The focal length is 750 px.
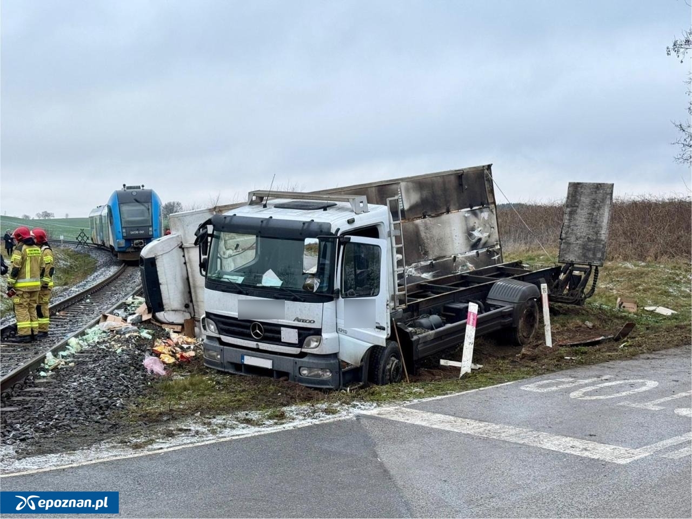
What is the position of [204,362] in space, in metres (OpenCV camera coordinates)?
(-1.90, 1.38, 10.02)

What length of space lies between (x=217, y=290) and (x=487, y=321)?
15.7ft

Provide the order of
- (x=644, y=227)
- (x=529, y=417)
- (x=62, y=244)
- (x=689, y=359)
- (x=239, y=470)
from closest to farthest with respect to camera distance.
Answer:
(x=239, y=470) < (x=529, y=417) < (x=689, y=359) < (x=644, y=227) < (x=62, y=244)

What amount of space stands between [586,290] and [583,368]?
8126mm

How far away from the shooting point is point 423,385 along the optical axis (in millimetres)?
9484

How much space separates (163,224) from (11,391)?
25100 millimetres

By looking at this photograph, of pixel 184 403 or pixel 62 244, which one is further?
pixel 62 244

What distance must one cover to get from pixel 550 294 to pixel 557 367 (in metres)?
4.67

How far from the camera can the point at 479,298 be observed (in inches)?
501

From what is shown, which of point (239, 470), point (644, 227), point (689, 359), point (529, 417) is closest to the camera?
point (239, 470)

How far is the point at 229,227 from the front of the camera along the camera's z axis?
9.17m

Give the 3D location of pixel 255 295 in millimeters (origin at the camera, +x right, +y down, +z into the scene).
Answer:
(-1058, 422, 8812)

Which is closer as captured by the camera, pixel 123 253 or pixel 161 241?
pixel 161 241

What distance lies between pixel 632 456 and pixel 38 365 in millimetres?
7697

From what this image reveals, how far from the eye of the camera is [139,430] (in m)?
7.47

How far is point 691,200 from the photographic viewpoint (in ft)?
92.5

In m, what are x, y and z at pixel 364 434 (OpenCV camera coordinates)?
(0.17, 1.68, 7.20)

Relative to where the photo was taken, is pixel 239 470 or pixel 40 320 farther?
pixel 40 320

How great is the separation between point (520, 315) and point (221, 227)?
19.3 feet

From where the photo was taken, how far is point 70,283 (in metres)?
27.2

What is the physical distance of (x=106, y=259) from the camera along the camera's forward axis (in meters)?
35.7

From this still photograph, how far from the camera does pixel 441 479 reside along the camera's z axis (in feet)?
19.7

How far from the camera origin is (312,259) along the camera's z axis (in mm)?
8578
